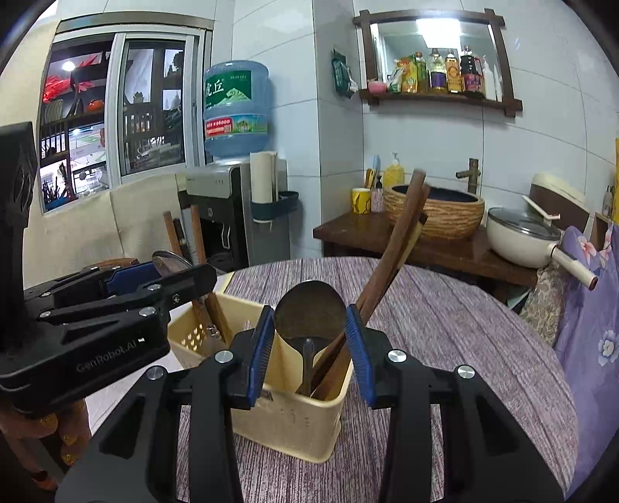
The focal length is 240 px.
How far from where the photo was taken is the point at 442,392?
0.061m

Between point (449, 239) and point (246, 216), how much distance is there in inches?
26.70

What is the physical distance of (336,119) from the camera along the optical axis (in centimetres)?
85.0

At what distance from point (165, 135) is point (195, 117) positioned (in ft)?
0.532

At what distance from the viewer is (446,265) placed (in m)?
0.608

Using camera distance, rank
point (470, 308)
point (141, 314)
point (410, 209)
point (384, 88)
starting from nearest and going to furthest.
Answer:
point (141, 314)
point (410, 209)
point (470, 308)
point (384, 88)

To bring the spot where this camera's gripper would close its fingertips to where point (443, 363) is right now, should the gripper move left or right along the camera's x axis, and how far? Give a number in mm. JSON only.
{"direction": "right", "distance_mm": 195}

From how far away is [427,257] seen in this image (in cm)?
63.8

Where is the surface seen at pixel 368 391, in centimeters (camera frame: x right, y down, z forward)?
(2.0, 4.7, 6.8)

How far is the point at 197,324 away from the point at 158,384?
138mm

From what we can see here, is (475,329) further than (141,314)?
Yes

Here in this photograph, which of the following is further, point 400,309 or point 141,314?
point 400,309

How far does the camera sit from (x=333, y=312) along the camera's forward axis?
0.424 ft

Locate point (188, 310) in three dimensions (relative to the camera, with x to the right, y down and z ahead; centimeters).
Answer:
(-10.2, 5.0, 17.8)

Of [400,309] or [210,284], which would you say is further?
[400,309]

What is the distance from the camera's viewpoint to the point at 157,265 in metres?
0.148

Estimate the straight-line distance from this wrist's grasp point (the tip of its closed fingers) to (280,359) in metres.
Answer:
0.107

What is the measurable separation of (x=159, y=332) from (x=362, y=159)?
1.174 m

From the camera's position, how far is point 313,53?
2.146 ft

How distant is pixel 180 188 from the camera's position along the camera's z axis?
0.880 meters

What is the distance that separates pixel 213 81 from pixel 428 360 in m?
0.992

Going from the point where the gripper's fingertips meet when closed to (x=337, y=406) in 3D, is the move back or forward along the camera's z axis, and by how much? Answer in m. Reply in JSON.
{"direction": "back", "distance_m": 0.019}

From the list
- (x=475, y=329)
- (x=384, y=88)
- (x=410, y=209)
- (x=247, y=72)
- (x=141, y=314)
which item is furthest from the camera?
(x=384, y=88)

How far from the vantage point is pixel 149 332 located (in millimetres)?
68

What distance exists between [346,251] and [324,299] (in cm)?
74.2

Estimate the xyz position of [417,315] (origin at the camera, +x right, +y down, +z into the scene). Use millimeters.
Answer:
(196, 116, 387)

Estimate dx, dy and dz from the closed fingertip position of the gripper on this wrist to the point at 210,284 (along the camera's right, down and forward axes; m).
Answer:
(-0.061, -0.016, 0.006)
